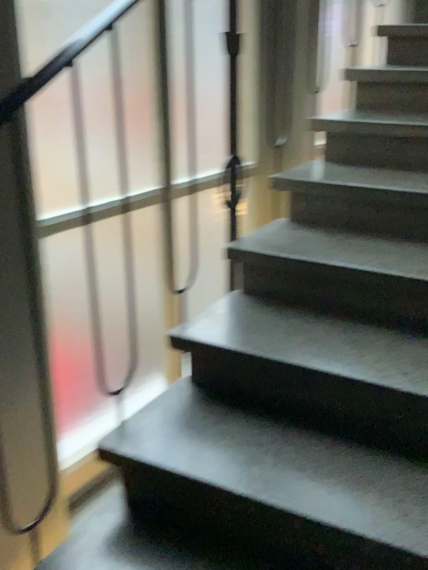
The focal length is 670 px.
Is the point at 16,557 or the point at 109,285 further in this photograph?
the point at 109,285

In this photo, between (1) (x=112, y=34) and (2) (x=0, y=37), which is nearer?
(2) (x=0, y=37)

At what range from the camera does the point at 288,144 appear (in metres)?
2.66

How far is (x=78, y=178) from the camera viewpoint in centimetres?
213

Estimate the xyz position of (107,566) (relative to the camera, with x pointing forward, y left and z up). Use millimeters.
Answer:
(1435, 224, -589)

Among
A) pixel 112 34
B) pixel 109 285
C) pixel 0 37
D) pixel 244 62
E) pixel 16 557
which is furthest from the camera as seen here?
pixel 244 62

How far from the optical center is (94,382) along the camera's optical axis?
2537mm

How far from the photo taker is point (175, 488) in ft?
4.84

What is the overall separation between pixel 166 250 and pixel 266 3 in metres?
0.96

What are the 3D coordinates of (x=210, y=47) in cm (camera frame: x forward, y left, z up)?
(266, 2, 96)

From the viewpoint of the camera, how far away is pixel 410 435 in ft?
4.99

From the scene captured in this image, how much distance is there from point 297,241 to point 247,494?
87 centimetres

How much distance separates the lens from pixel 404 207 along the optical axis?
6.49 ft

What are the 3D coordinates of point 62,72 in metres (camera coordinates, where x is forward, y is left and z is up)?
(2.00, 0.45, 0.64)

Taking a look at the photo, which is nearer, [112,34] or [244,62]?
[112,34]

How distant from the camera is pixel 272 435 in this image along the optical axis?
1.61m

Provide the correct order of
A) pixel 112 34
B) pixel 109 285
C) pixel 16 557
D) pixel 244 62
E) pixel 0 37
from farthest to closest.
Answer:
pixel 244 62
pixel 109 285
pixel 112 34
pixel 16 557
pixel 0 37

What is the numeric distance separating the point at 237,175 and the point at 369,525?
1.29 meters

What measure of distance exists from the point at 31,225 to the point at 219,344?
0.60 m

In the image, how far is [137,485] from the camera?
1.54 metres

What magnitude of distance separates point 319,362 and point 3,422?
820 millimetres

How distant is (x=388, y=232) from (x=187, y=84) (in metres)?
0.98

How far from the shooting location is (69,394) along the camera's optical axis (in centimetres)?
244
